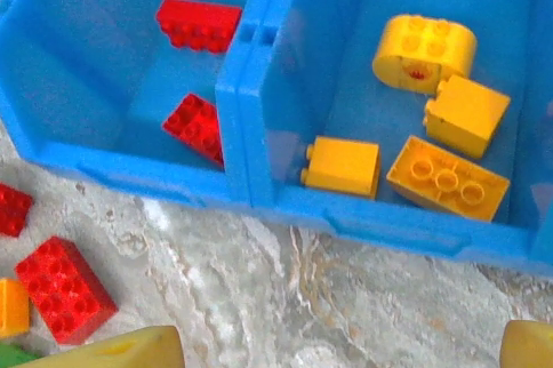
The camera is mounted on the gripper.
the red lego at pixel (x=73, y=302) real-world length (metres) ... 0.063
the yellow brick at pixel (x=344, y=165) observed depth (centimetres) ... 26.1
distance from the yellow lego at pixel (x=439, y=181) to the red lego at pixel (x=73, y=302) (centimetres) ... 23.1
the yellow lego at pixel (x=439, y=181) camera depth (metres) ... 0.264
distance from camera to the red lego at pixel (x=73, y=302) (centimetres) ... 26.6
